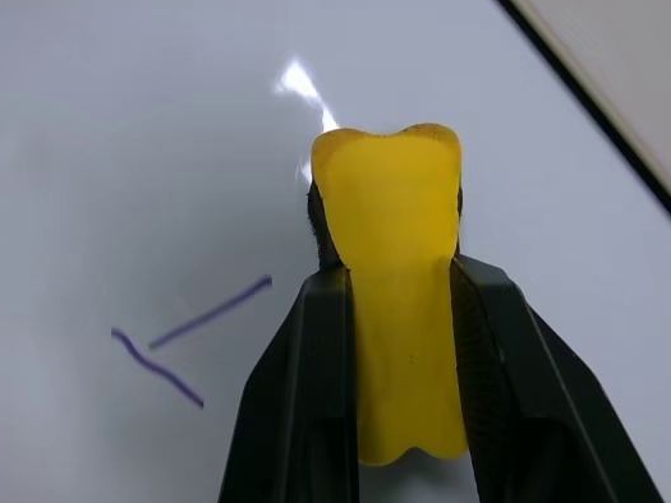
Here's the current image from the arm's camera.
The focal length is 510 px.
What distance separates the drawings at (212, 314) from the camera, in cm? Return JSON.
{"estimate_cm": 13.8}

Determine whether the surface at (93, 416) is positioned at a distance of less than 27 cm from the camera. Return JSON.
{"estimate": true}

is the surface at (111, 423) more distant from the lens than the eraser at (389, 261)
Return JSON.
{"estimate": true}

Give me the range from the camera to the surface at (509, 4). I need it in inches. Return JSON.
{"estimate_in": 6.1}

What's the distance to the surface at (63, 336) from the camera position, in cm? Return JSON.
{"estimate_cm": 13.9}

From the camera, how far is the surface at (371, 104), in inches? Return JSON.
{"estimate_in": 5.8}

